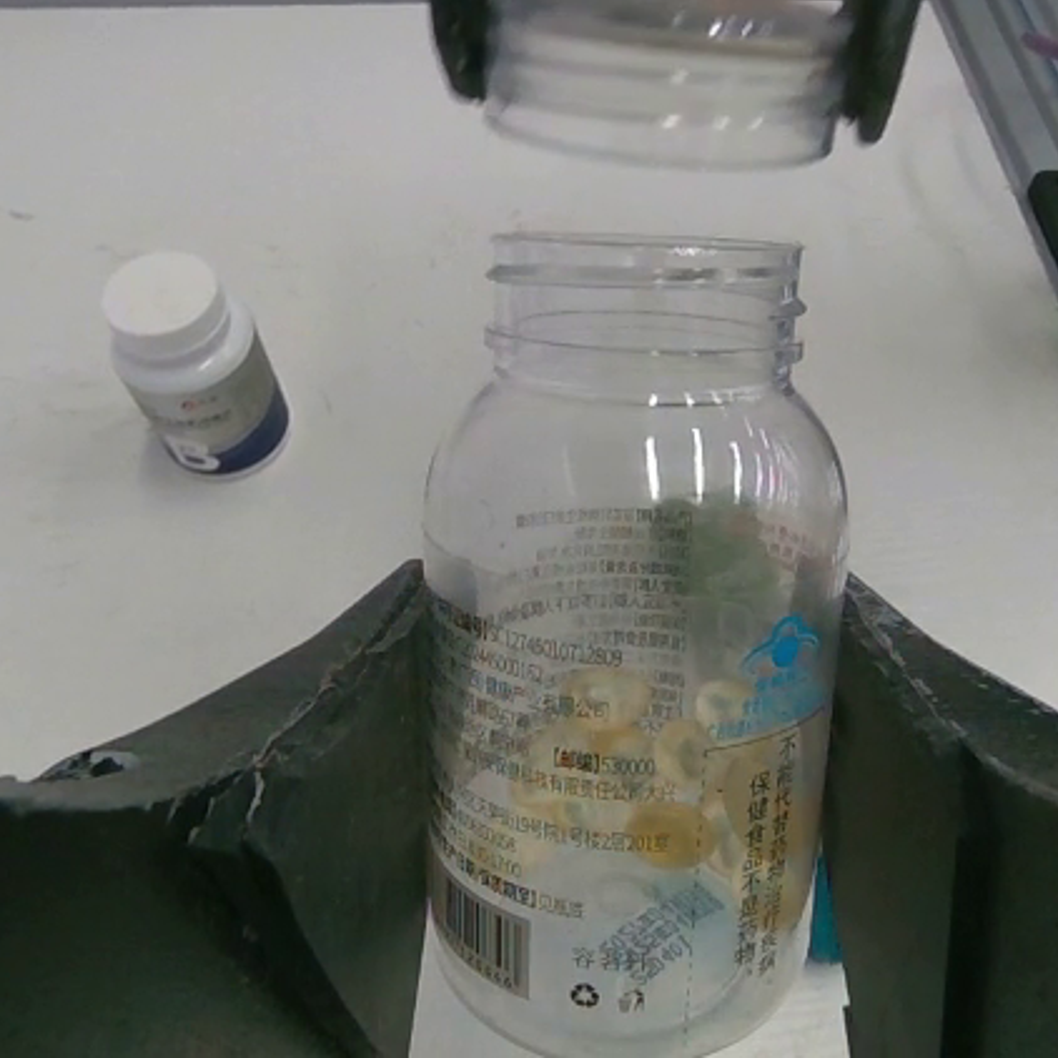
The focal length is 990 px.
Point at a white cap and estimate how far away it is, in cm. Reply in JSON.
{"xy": [166, 307], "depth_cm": 33.4}
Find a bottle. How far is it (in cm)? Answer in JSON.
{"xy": [640, 525], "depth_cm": 9.8}
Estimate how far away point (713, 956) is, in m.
0.112
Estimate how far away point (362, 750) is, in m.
0.095
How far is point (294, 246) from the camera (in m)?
0.465
